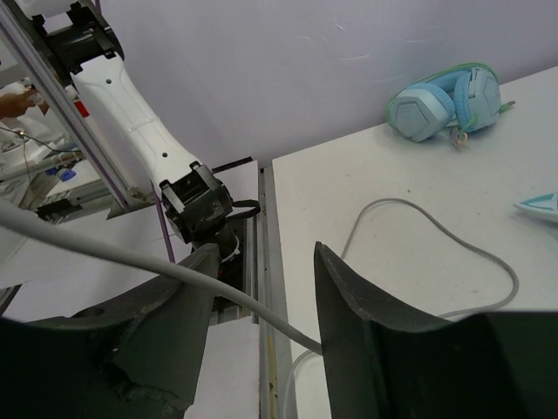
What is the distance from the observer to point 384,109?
0.729 metres

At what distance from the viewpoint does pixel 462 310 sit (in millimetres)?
343

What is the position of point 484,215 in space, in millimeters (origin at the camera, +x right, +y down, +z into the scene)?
(261, 1, 431)

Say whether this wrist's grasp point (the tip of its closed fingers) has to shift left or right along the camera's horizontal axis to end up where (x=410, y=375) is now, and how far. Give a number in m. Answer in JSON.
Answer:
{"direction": "right", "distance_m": 0.025}

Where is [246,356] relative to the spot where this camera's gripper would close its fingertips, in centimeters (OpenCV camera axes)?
(-3.1, 14.2, 23.1)

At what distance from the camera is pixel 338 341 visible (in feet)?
0.287

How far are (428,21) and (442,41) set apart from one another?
0.164 feet

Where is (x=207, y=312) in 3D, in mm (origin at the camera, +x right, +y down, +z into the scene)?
(-27, 36, 127)

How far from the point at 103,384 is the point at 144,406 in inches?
0.83

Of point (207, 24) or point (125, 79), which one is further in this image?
point (207, 24)

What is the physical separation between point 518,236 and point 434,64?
1.442 feet

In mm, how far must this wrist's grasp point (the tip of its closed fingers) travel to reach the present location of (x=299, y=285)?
302

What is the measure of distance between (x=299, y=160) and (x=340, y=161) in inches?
3.74

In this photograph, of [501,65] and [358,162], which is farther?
[501,65]

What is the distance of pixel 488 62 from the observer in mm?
685

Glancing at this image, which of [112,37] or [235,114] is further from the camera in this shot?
[235,114]

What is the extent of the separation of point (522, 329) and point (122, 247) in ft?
2.340

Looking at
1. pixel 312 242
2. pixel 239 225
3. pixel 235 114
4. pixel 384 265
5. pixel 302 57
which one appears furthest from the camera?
pixel 235 114

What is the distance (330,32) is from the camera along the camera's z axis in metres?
0.640

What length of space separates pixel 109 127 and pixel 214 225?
408 mm

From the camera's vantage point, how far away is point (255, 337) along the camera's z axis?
0.398m

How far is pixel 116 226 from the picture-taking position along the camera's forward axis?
74.3cm

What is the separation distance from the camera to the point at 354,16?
626 mm

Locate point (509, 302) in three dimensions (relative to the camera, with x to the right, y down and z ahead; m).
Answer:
(0.227, 0.087, 0.333)

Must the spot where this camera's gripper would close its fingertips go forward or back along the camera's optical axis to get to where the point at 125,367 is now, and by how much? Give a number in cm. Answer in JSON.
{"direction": "back", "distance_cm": 8.8}

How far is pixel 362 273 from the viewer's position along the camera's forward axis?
1.385 ft

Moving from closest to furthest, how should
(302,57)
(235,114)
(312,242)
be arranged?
(312,242) → (302,57) → (235,114)
